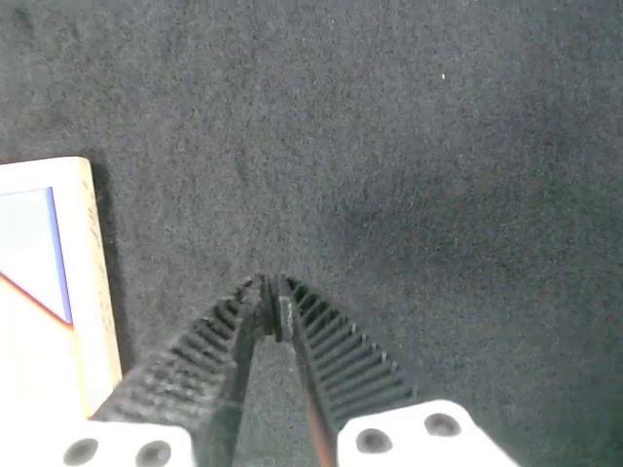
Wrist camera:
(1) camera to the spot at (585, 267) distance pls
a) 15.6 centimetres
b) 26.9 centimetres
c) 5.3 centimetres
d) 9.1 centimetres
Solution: a
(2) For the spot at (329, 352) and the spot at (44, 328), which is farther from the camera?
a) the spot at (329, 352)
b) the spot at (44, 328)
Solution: b
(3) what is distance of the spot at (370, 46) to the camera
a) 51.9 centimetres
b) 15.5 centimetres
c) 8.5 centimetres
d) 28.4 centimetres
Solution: b
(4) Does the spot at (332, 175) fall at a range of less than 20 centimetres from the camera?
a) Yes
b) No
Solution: a
